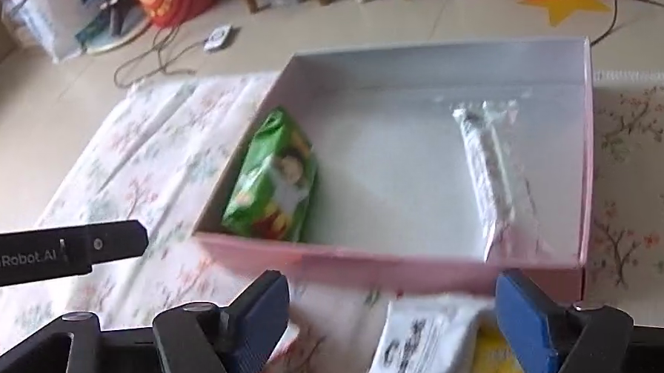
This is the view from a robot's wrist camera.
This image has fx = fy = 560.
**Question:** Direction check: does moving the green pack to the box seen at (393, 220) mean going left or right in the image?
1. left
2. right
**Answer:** 2

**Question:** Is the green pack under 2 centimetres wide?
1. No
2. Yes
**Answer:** 1

